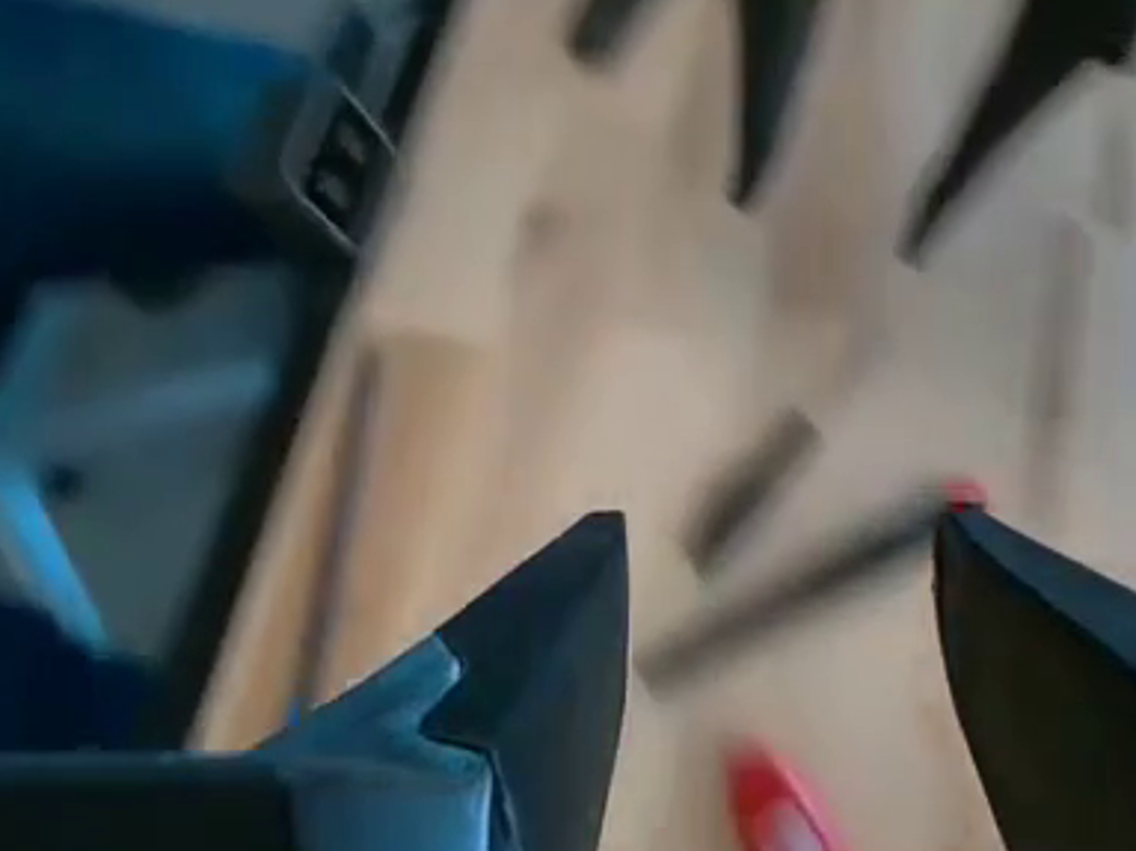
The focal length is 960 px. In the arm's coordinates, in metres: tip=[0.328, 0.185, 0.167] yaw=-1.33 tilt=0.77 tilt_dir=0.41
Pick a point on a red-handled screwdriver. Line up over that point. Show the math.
Red-handled screwdriver: pixel (790, 843)
Spot straight below the gripper: (834, 688)
Error right in the picture ≈ -0.013 m
Error up in the picture ≈ -0.039 m
Picture right, in the arm's axes = (cos(yaw), sin(yaw)) = (cos(-1.33), sin(-1.33)) = (0.238, -0.971)
Picture up, in the arm's axes = (-sin(yaw), cos(yaw)) = (0.971, 0.238)
Move = error right * picture right + error up * picture up = -0.013 * (0.238, -0.971) + (-0.039) * (0.971, 0.238) = (-0.041, 0.003) m
New position = tip + move = (0.328, 0.185) + (-0.041, 0.003) = (0.287, 0.188) m
Distance to move = sqrt((-0.041)^2 + 0.003^2) = 0.041 m
Lined up before moving (within 0.02 m)? 0.041 >= 0.02, so no
